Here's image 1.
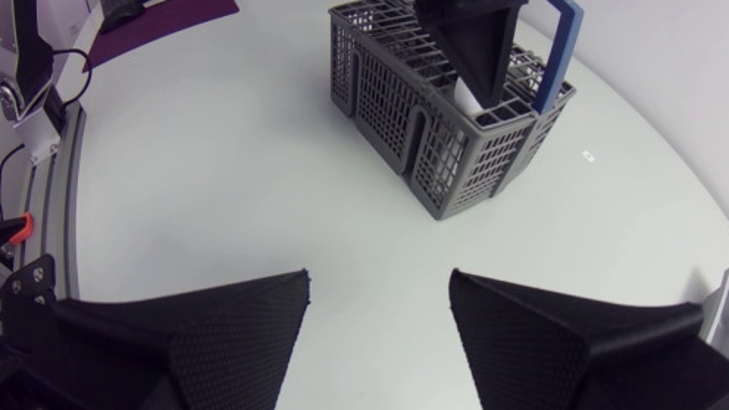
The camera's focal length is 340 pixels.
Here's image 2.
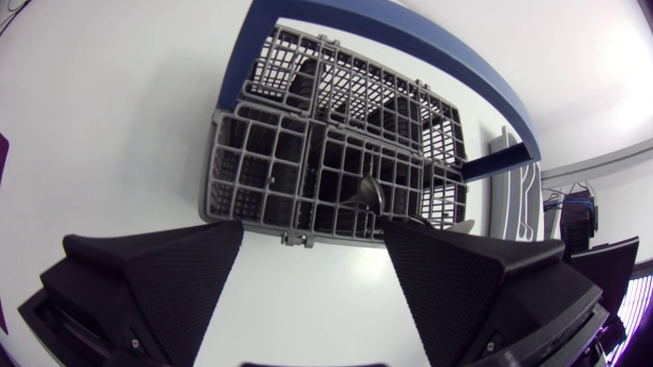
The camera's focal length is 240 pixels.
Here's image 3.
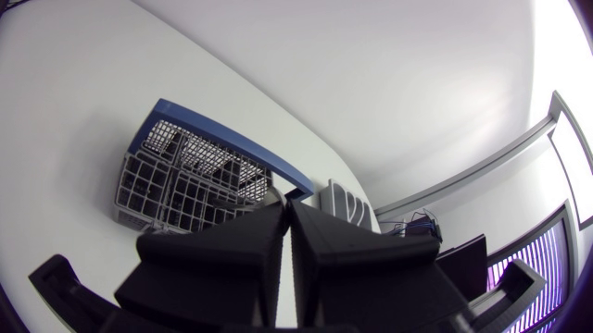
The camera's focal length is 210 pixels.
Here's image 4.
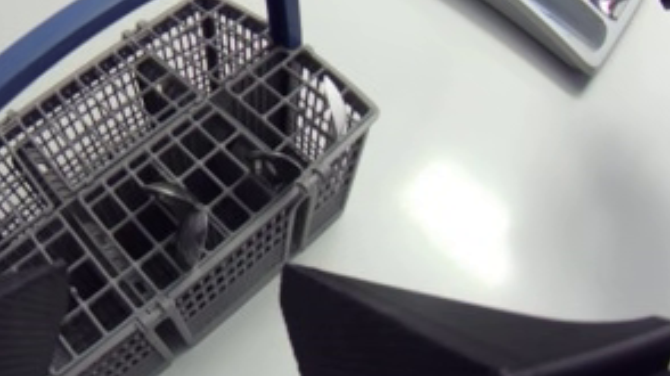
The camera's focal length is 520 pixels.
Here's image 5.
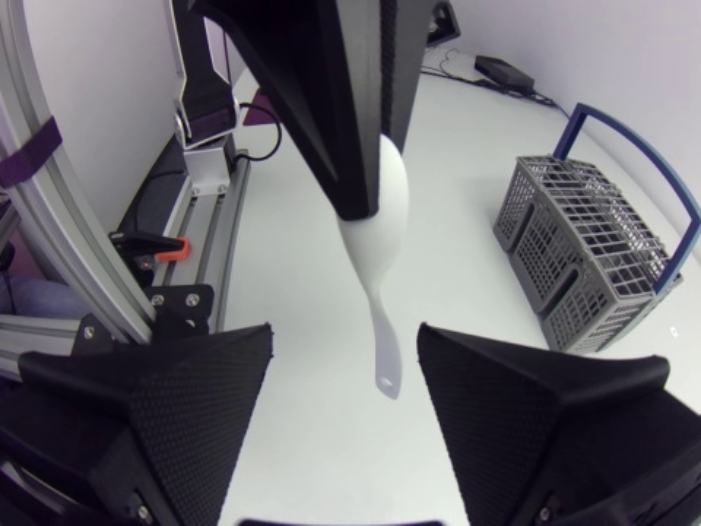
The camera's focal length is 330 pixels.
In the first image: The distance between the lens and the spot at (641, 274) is 278 mm.
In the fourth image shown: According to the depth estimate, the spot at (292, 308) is 103 mm from the camera.
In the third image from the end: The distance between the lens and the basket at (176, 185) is 219 mm.
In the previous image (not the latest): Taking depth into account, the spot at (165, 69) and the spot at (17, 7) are 318 mm apart.
